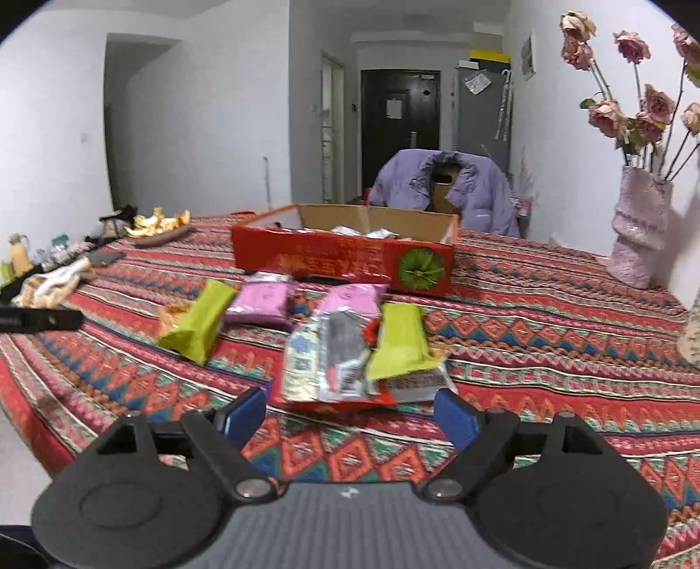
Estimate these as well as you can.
Prompt: Please tell me the depth of the red box at (346, 258) as seen from the camera.
Response: 0.42 m

Prompt: Which one's nearer, the loose snack packets at (341, 337) or the patterned tablecloth at (547, 333)?
Response: The loose snack packets

Prompt: Order the red-edged packet at (324, 368) and pixel (216, 432) by distance to the camera: which is closest?
Response: Pixel (216, 432)

Prompt: So how far away from us is pixel (402, 328) in this picture?
Response: 0.29 m

Prompt: Along the viewing direction, how far away is pixel (117, 211)?
Response: 2.06 m

Prompt: Say the depth of pixel (506, 215).
Response: 1.16 m

Prompt: what depth is pixel (114, 140) at
Response: 2.98 m

